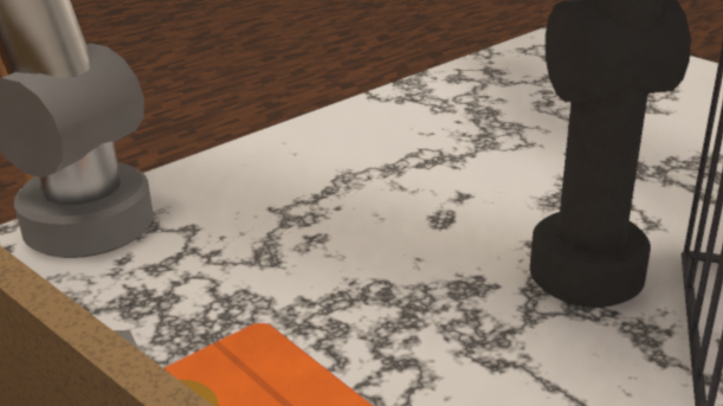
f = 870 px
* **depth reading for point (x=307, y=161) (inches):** 31
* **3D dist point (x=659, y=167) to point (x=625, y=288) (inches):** 9
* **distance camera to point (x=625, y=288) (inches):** 22
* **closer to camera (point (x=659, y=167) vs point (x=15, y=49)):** point (x=15, y=49)
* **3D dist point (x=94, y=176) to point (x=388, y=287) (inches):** 9
